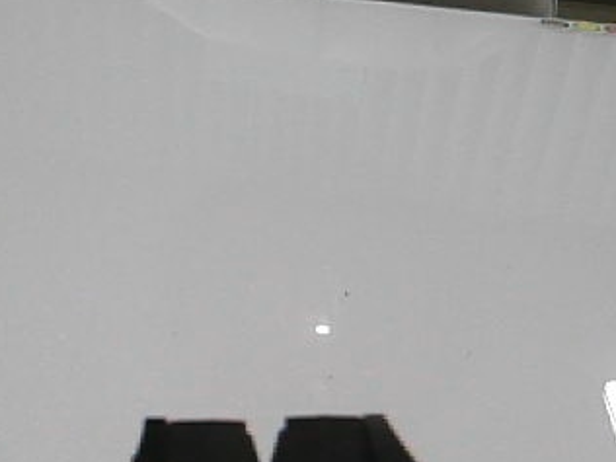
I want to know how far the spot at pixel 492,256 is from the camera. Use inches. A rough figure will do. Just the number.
20

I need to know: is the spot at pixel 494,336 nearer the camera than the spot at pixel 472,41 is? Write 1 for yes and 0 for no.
1

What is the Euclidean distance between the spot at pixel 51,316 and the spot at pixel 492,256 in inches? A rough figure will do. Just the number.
9

